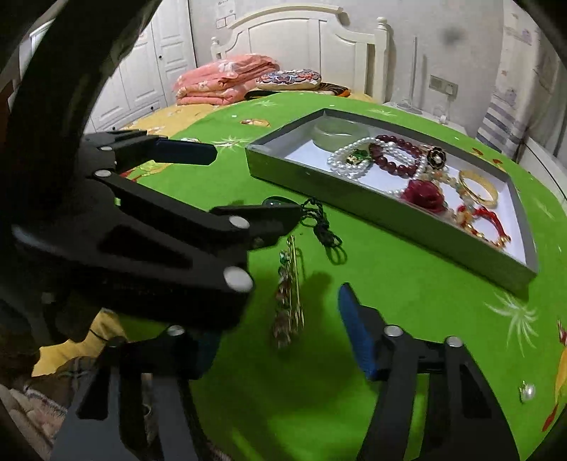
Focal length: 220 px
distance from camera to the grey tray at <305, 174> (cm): 17.4
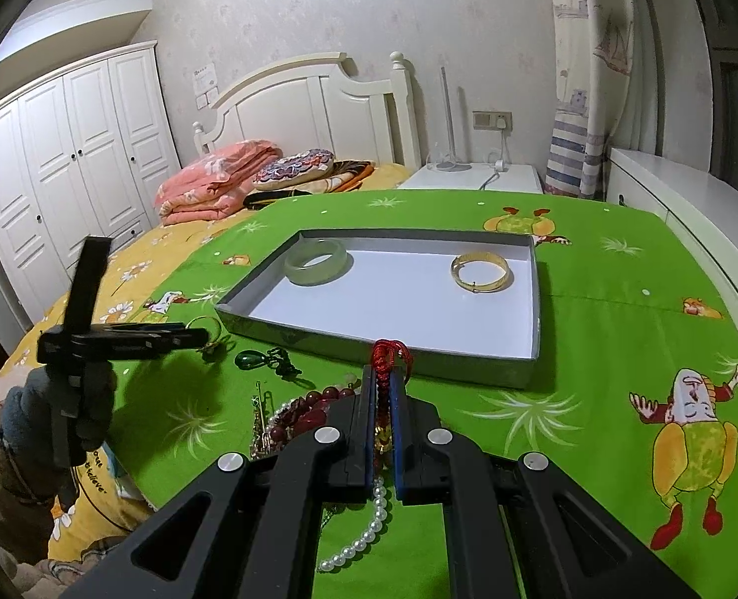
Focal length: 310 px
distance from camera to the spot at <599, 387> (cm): 16.6
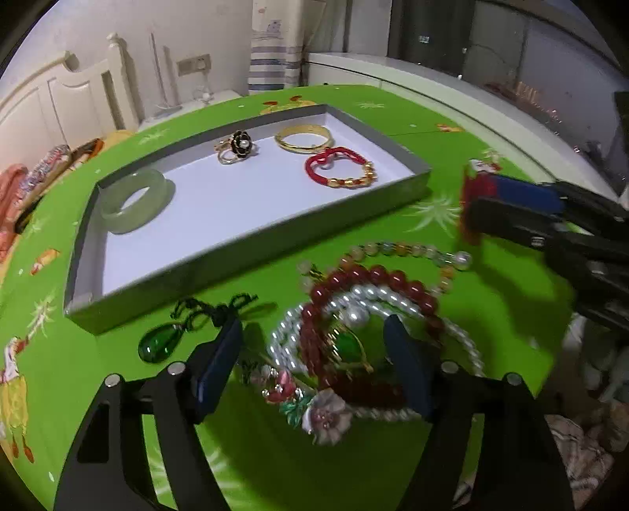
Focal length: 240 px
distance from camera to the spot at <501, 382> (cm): 6.2
